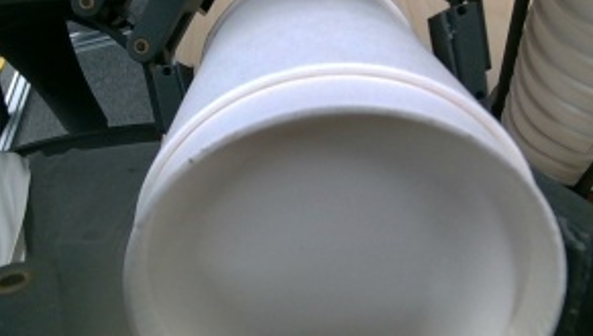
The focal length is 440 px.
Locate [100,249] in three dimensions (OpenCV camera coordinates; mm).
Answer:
(-30, 12, 66)

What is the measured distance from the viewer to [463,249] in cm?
6.9

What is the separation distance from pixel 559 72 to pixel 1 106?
1.366 meters

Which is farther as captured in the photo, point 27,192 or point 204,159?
point 27,192

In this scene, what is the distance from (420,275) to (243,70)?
43 mm

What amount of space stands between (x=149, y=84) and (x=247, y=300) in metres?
0.097

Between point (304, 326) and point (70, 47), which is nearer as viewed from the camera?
point (304, 326)

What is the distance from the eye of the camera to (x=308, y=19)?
78 millimetres

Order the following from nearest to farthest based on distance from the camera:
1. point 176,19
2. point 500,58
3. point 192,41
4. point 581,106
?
point 176,19 → point 581,106 → point 500,58 → point 192,41

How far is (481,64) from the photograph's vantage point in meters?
0.141

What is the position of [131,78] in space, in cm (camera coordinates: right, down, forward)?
(-49.5, -26.9, 130.5)

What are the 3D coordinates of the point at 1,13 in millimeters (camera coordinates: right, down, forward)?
(-262, -138, 378)

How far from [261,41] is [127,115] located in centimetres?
125.7

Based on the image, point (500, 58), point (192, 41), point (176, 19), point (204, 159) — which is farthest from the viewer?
point (192, 41)

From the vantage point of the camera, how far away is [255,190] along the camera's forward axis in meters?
0.064

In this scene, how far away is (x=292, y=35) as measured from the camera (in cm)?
7.1

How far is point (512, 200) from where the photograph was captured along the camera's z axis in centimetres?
6.3

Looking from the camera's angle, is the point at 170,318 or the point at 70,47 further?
the point at 70,47

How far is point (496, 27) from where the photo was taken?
31.7cm

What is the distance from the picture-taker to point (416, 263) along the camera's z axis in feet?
0.231

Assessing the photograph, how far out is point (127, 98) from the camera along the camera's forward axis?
1.262 m
